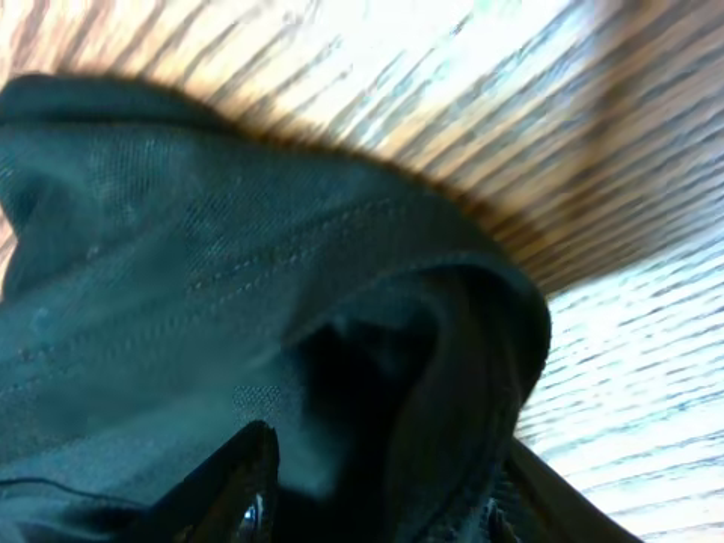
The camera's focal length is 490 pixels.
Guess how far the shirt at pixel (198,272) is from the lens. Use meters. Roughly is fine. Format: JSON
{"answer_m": 0.10}
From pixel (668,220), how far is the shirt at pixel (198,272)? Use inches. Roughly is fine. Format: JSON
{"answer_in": 3}
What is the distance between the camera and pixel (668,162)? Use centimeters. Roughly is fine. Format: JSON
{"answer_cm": 8}
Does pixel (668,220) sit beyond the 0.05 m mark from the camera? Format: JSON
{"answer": true}
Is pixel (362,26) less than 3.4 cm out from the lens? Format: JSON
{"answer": false}
